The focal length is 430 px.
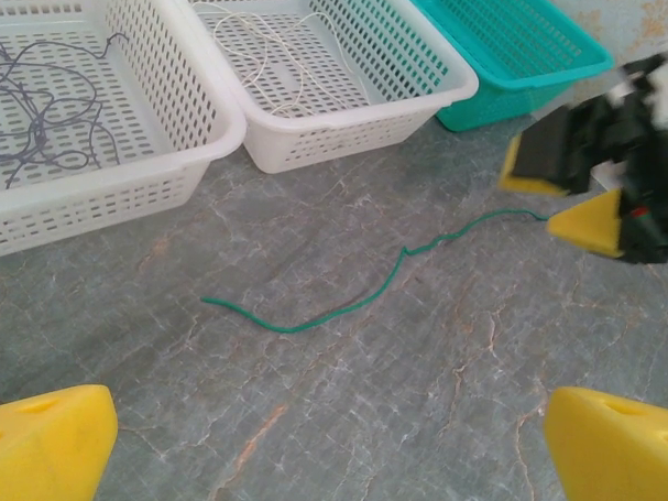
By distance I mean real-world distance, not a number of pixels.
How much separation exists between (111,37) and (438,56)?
0.351 meters

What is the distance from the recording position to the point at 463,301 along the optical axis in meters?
0.422

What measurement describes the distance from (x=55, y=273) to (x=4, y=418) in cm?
29.6

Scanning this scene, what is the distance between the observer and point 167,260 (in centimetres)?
35.7

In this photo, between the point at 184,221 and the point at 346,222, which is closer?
the point at 184,221

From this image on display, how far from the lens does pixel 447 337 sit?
39.5cm

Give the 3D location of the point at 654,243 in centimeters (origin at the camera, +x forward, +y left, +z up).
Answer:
(28.6, -21.0, 0.4)

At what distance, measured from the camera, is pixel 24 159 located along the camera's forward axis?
0.360m

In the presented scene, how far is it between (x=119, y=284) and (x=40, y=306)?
0.055m

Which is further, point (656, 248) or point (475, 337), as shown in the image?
point (475, 337)

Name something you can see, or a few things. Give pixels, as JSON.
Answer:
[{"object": "green cable", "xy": [364, 302]}]

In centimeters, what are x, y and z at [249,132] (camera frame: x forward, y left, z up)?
(39.0, 7.7, 10.7)

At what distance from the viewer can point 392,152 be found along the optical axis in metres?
0.509

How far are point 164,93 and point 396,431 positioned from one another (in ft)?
1.169

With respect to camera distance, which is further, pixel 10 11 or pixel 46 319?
pixel 10 11

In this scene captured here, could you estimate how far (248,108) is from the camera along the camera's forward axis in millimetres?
327

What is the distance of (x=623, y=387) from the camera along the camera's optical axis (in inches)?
16.56

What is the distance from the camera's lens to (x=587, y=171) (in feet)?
0.895
